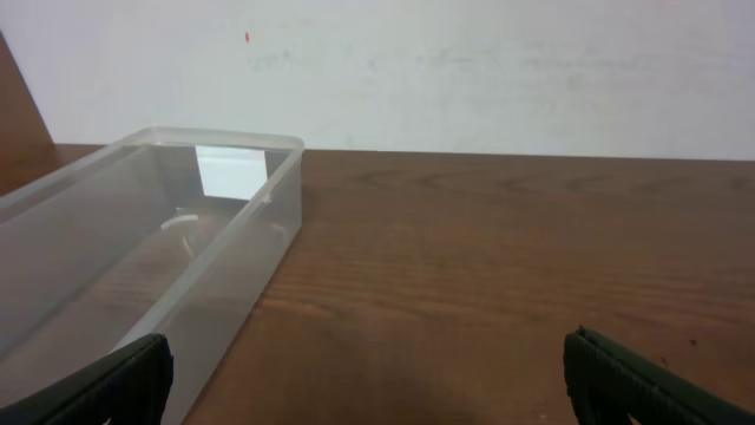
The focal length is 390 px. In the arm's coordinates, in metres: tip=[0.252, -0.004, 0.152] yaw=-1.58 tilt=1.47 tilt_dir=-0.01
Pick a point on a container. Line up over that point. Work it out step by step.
Container: pixel (148, 235)
Where the gripper would land: below the picture
Gap right in the picture ~ -0.245 m
Gap up in the picture ~ 0.268 m
Picture right, in the arm's axes = (cos(yaw), sin(yaw)) = (cos(-1.58), sin(-1.58)) = (-0.009, -1.000)
Picture up, in the arm's axes = (-sin(yaw), cos(yaw)) = (1.000, -0.009)
Move = gap right * picture right + gap up * picture up = -0.245 * (-0.009, -1.000) + 0.268 * (1.000, -0.009) = (0.270, 0.243) m
Target = tip + move = (0.252, -0.004) + (0.270, 0.243) = (0.522, 0.239) m
Distance to move = sqrt(0.270**2 + 0.243**2) = 0.363 m
Lined up to begin with (within 0.02 m)? 0.363 >= 0.02, so no
